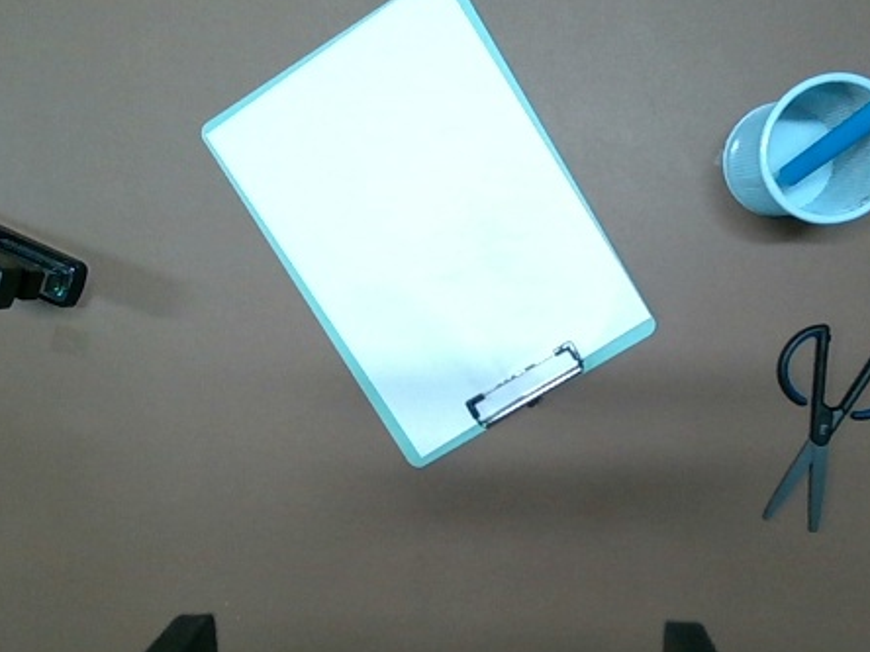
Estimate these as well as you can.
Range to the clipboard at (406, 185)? 570 mm
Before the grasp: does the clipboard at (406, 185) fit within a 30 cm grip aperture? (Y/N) Y
